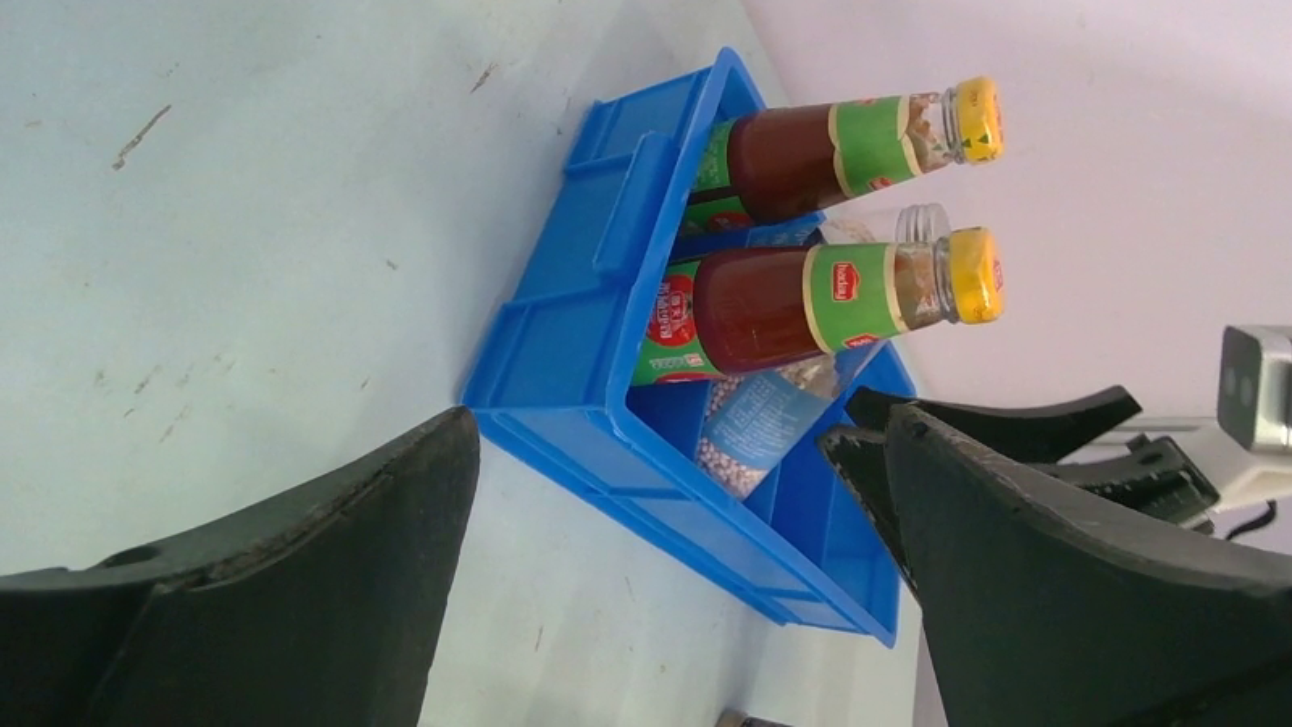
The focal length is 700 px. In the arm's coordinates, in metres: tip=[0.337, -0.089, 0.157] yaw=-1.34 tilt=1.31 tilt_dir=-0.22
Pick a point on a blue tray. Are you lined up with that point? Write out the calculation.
Blue tray: pixel (787, 548)
Spot straight below the gripper: (301, 440)
Offset right in the image ≈ 0.190 m
Offset up in the image ≈ -0.049 m
Image right, in the arm's axes = (cos(yaw), sin(yaw)) = (cos(-1.34), sin(-1.34)) = (0.229, -0.973)
Image up, in the arm's axes = (-sin(yaw), cos(yaw)) = (0.973, 0.229)
Move = offset right × image right + offset up × image up = 0.190 × (0.229, -0.973) + (-0.049) × (0.973, 0.229) = (-0.004, -0.196) m
Goal = tip + move = (0.337, -0.089) + (-0.004, -0.196) = (0.333, -0.285) m
Distance to move = √((-0.004)² + (-0.196)²) = 0.196 m
Lined up (within 0.02 m)? 0.196 ≥ 0.02, so no
